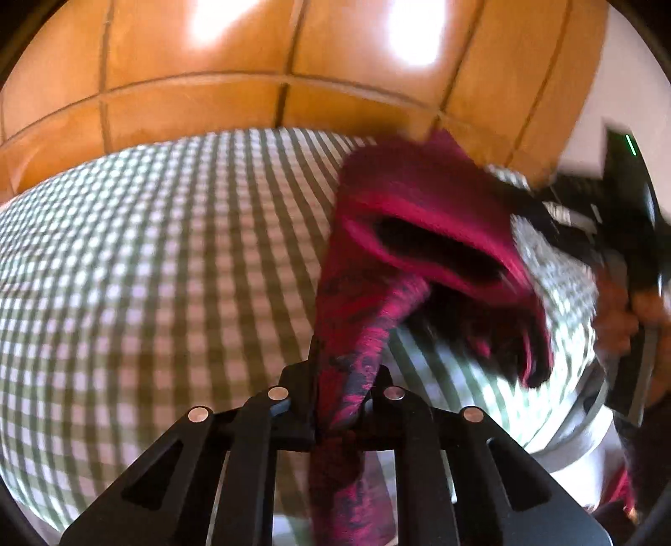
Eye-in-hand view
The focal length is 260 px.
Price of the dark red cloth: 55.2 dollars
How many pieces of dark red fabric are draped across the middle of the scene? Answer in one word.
One

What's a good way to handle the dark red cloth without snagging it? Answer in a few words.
Grip a fold gently, lift slowly

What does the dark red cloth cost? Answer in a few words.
55.2 dollars

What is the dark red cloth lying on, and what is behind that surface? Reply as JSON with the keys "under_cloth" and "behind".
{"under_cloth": "green and white checkered fabric", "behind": "shiny orange-brown panelling"}

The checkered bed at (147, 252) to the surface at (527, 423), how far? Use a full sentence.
The real-world distance between the checkered bed at (147, 252) and the surface at (527, 423) is approximately 41.6 cm.

